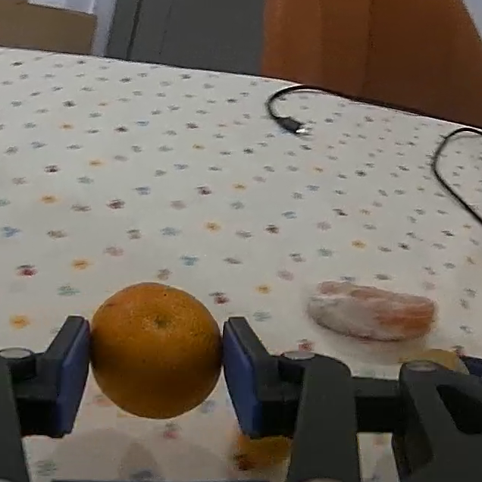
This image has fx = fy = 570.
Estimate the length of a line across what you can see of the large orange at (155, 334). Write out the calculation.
Actual span ≈ 3.5 cm
Edge pixels: (155, 283), (155, 417)
Span in pixels = 417 − 283 = 134 px
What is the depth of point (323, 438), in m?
0.072
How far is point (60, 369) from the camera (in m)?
0.106
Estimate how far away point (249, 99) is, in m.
0.473
